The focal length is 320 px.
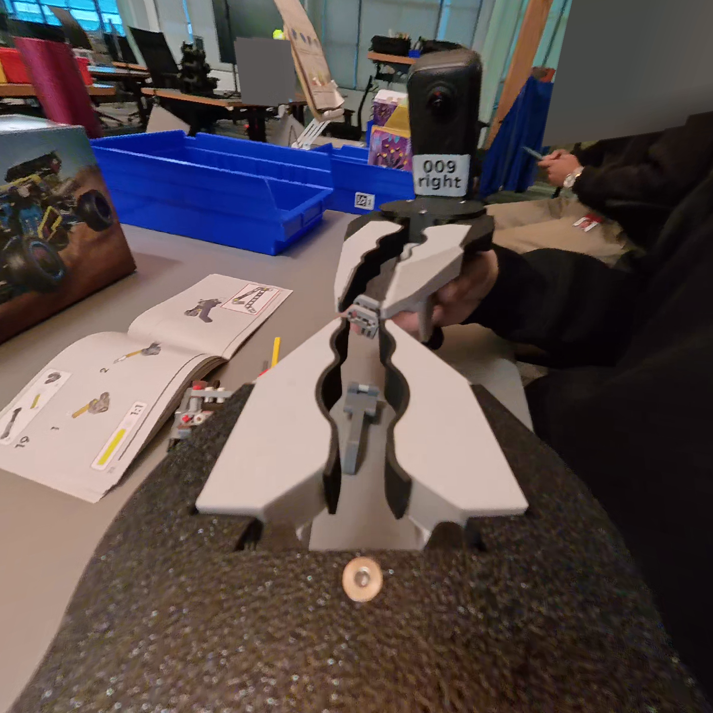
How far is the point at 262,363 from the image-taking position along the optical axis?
0.29 m

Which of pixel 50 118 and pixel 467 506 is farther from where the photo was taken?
pixel 50 118

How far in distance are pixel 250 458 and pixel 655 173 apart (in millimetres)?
1340

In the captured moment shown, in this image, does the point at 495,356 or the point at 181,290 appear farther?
the point at 181,290

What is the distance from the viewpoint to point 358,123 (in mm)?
4232

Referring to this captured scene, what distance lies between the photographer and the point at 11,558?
16.6 cm

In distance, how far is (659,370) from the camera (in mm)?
195

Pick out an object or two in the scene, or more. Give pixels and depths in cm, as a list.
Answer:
- table (42, 526): 17.8 cm
- open instruction booklet (117, 389): 23.1 cm

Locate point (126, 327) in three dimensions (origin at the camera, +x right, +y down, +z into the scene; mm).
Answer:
(-216, -27, 312)

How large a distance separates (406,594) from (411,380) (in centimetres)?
5.8

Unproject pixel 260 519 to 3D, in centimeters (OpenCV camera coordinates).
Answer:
(-1.8, 3.2, 6.3)

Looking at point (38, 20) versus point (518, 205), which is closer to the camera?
point (518, 205)

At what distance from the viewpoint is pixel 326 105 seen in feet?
3.39

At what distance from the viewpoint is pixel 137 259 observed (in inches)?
16.31

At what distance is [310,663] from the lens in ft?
0.14

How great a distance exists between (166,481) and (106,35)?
21.696ft

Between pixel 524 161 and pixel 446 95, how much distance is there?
3051mm

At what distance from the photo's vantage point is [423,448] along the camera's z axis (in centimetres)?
7.6
